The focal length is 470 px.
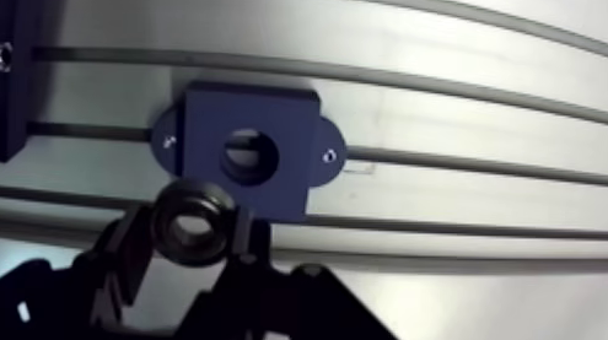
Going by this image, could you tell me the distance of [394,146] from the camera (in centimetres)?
29.8

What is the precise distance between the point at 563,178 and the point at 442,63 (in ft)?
0.463

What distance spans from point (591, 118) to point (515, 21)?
0.102m

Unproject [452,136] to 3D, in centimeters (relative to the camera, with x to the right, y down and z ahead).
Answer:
(9.8, -2.2, 30.0)

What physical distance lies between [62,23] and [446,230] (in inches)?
11.62

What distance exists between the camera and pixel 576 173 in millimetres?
325

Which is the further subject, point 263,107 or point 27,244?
point 27,244

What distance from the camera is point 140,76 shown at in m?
0.267

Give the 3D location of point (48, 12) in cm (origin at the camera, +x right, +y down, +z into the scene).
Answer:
(-15.5, -9.8, 24.6)

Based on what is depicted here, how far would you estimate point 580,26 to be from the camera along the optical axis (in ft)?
0.904

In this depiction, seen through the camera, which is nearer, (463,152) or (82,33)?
(82,33)

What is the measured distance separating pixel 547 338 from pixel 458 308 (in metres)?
0.115

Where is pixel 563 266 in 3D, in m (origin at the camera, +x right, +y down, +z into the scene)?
(0.219, 0.080, 0.347)

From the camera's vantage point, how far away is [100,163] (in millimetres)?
287

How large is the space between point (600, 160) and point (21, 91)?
411 mm

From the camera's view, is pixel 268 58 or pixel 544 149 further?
pixel 544 149

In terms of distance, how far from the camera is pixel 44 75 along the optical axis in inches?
10.25

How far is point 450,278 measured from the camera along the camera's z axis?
13.01 inches

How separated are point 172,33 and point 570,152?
28.9cm

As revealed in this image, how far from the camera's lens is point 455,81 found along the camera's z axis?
0.291m

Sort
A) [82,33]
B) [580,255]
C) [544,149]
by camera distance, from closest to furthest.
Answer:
[82,33] → [544,149] → [580,255]

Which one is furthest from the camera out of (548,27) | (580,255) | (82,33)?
(580,255)

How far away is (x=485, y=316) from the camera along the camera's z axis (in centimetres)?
34.9
